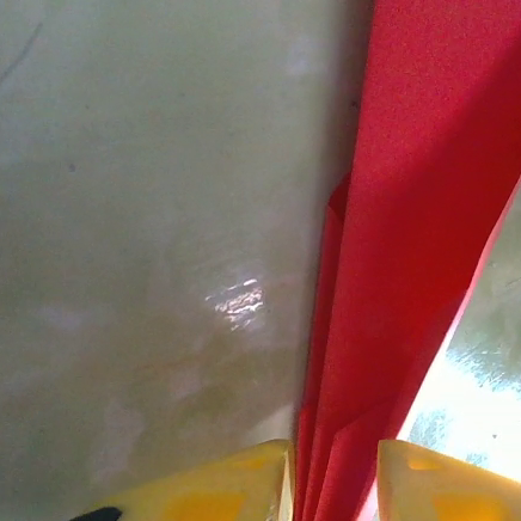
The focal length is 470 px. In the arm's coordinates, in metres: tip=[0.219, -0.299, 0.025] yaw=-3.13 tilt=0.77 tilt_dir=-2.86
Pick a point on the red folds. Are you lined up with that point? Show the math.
Red folds: at (426, 239)
Going straight down, the gripper lands at: (296, 407)
Error right in the picture ~ 0.037 m
Error up in the picture ~ 0.033 m
Picture right, in the arm's axes = (cos(yaw), sin(yaw)) = (cos(-3.13), sin(-3.13)) = (-1.000, -0.012)
Picture up, in the arm's axes = (-sin(yaw), cos(yaw)) = (0.012, -1.000)
Move = error right * picture right + error up * picture up = 0.037 * (-1.000, -0.012) + 0.033 * (0.012, -1.000) = (-0.037, -0.033) m
Goal = tip + move = (0.219, -0.299) + (-0.037, -0.033) = (0.182, -0.332) m
Distance to move = sqrt((-0.037)**2 + (-0.033)**2) = 0.050 m
Lined up (within 0.02 m)? 0.050 >= 0.02, so no
